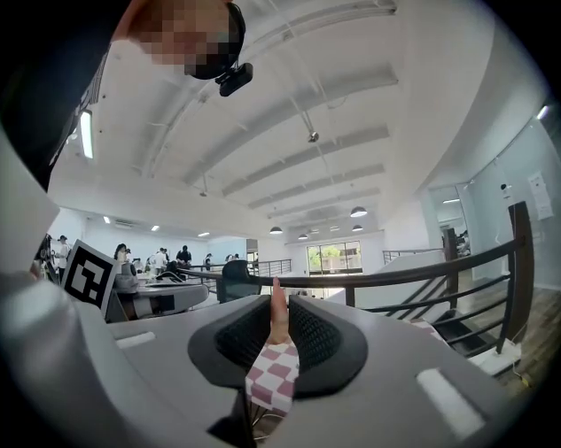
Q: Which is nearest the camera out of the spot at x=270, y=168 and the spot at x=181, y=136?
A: The spot at x=181, y=136.
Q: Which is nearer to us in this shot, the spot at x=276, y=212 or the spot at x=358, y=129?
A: The spot at x=358, y=129.
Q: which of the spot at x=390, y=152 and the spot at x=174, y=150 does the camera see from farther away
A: The spot at x=390, y=152.
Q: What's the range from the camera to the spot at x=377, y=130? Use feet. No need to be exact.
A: 8 feet.
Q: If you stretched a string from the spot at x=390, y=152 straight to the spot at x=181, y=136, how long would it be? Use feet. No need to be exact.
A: 16 feet.
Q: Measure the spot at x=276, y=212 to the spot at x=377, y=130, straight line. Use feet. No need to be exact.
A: 16 feet.
